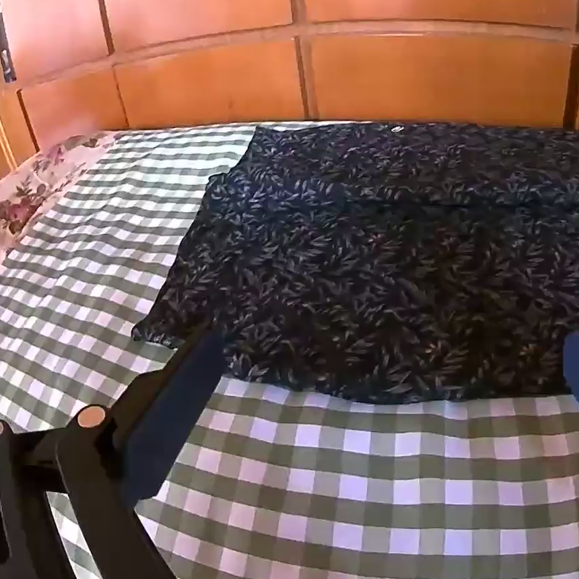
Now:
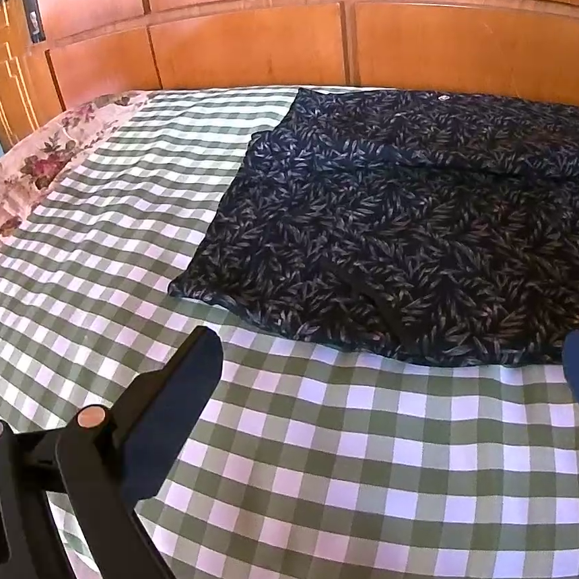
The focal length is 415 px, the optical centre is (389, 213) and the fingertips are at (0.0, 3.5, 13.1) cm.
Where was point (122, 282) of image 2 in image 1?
[90, 327]
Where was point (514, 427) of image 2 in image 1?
[456, 461]
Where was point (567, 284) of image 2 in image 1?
[515, 315]
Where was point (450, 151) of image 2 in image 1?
[398, 186]
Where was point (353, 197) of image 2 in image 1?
[304, 237]
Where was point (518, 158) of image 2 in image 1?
[467, 189]
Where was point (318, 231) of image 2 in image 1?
[270, 274]
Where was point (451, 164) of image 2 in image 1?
[399, 199]
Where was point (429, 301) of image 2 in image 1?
[373, 341]
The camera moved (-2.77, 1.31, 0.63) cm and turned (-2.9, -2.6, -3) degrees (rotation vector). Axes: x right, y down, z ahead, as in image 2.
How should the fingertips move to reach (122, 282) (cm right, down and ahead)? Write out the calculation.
In image 1: (90, 327)
Lens distortion: too large to triangulate
Depth by eye ≈ 28.1 cm
Right of the camera ≈ -21.6 cm
Down from the camera ≈ 5.5 cm
Offset = (right, down, depth) − fingertips = (-21.6, 5.5, 28.1) − (0.0, 3.5, 13.1) = (-21.6, 2.0, 15.0) cm
If I closed now, would that point be between the fingertips? no
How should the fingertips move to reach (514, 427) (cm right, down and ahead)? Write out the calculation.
In image 1: (456, 461)
Lens distortion: too large to triangulate
Depth by eye ≈ 19.5 cm
Right of the camera ≈ 6.7 cm
Down from the camera ≈ 11.5 cm
Offset = (right, down, depth) − fingertips = (6.7, 11.5, 19.5) − (0.0, 3.5, 13.1) = (6.7, 8.0, 6.4) cm
If I closed now, would that point be between the fingertips? no
